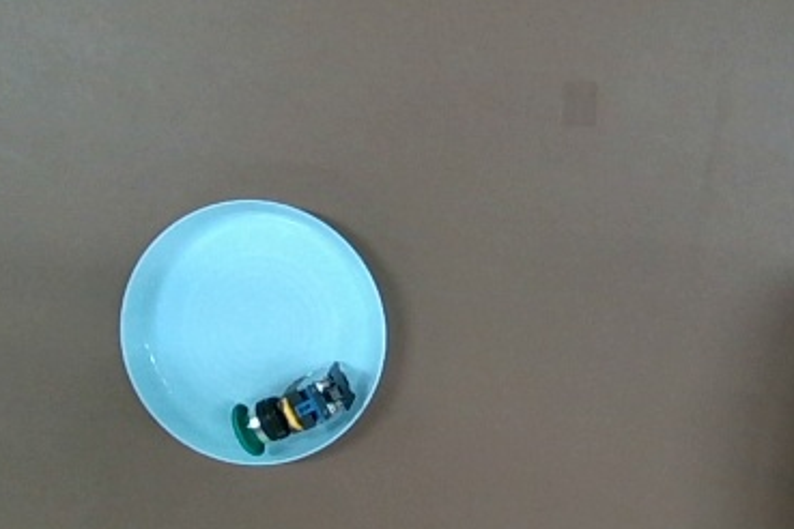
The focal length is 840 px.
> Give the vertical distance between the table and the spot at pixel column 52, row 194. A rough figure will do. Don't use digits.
Zero millimetres
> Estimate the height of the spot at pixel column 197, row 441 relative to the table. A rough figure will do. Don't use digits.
Sixteen millimetres
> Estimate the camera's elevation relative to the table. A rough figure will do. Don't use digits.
Five hundred seventy-six millimetres
